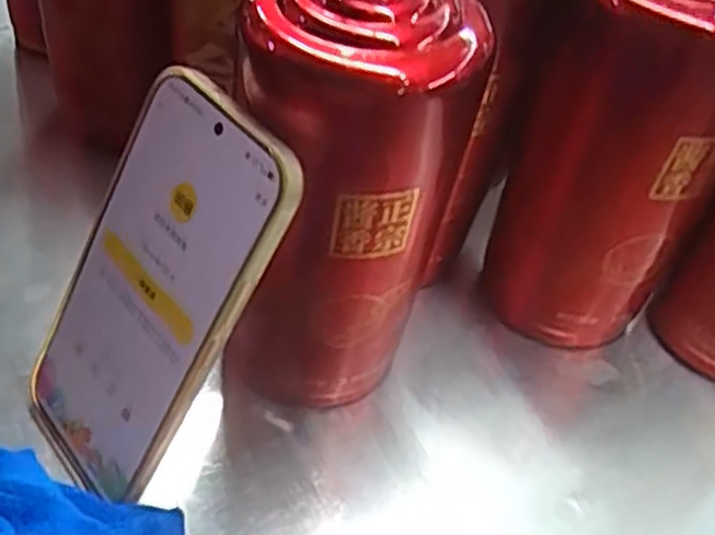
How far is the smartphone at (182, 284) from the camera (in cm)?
30.0
